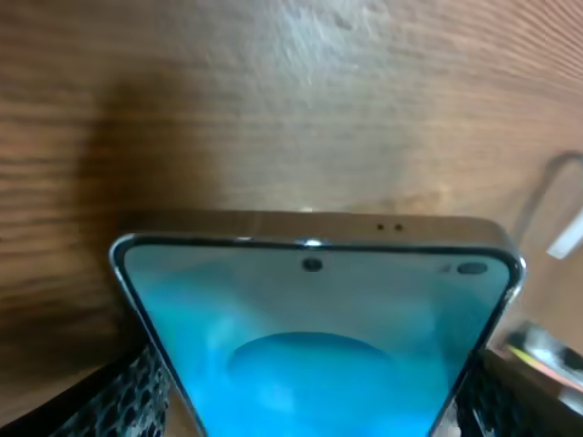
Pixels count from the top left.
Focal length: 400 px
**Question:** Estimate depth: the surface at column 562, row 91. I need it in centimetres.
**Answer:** 17.9cm

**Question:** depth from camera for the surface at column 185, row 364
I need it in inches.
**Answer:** 3.5in

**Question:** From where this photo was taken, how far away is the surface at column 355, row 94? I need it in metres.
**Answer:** 0.093m

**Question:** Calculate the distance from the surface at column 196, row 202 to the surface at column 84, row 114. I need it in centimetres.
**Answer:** 2.8cm

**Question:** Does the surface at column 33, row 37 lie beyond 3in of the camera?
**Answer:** no

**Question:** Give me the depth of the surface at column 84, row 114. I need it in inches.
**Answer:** 2.4in

